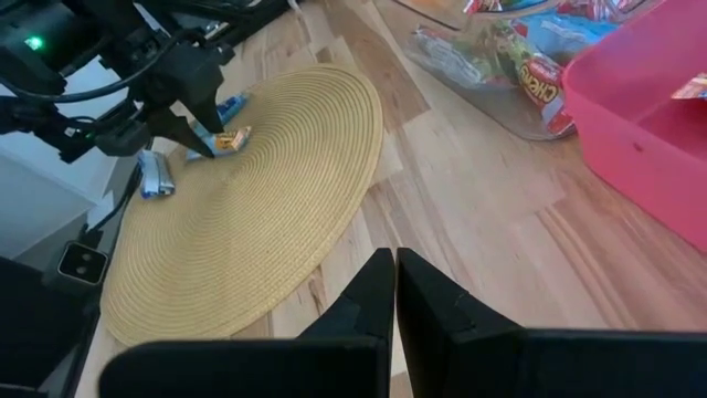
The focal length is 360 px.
### Estimate the true distance between pixel (640, 94) and pixel (339, 147). (in millimetres) A rough figure will do.
Approx. 229mm

### what depth is pixel (190, 137) at
(in millimetres) A rough figure will do.
Approx. 416mm

### Quick one: how much further out is pixel (339, 147) than pixel (647, 222)? (in millimetres) A rough figure will do.
Approx. 158mm

### Quick one: pixel (143, 240) or pixel (476, 122), which is farther out from the camera?
Pixel (143, 240)

### What is the depth value of pixel (640, 94)? (in millimetres) A rough figure will do.
Approx. 211mm

### Does pixel (51, 160) lie beyond 2000mm of the camera?
Yes

